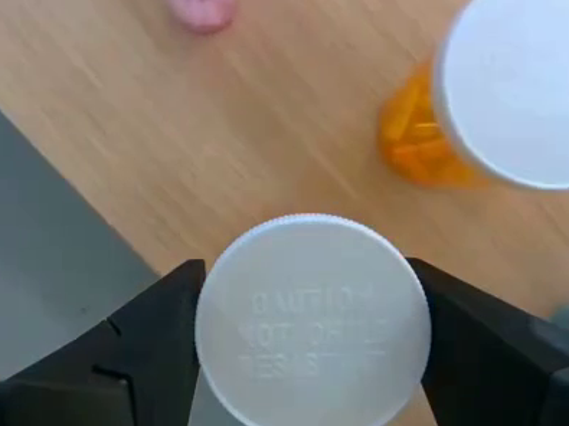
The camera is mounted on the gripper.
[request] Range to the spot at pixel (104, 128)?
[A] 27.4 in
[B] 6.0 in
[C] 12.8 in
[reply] [B]
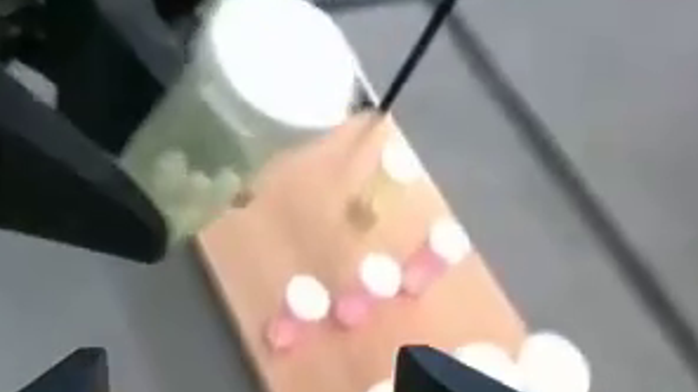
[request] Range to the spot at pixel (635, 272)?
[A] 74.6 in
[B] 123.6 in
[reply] [A]
